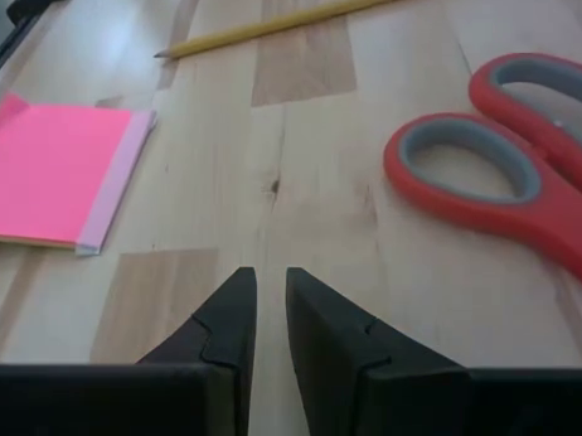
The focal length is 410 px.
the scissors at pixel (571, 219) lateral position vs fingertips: Right: 3.0 in.
